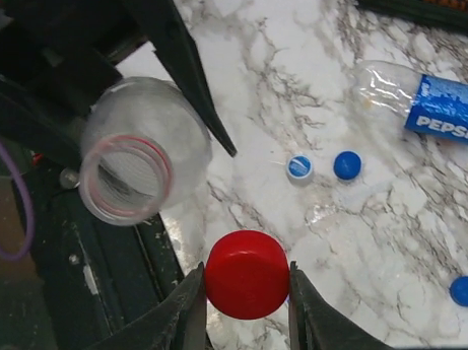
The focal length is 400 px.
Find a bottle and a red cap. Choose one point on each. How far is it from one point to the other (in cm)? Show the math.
Bottle: at (144, 145), depth ≈ 14.4 cm
Red cap: at (248, 272), depth ≈ 13.6 cm
Offset in the image plane ≈ 5.9 cm
Depth offset = 14.4 − 13.6 = 0.8 cm
Straight-line distance = √(offset in the image plane² + depth offset²) = √(5.9² + 0.8²) = 6.0 cm
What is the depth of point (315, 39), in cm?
49.3
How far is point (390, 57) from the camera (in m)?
0.473
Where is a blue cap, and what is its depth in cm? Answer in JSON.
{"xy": [467, 288], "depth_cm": 38.7}
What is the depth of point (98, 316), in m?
0.440
